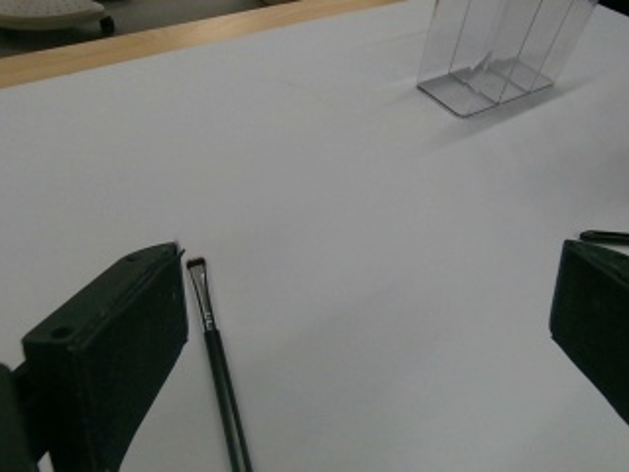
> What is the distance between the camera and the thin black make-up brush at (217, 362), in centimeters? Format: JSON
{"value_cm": 19.4}
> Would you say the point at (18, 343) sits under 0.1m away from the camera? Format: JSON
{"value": false}
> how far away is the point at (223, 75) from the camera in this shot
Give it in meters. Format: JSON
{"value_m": 0.362}
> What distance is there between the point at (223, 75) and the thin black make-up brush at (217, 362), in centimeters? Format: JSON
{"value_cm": 25.8}
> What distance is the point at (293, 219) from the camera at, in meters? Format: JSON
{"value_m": 0.258}
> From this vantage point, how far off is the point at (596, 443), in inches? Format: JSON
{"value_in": 7.1}
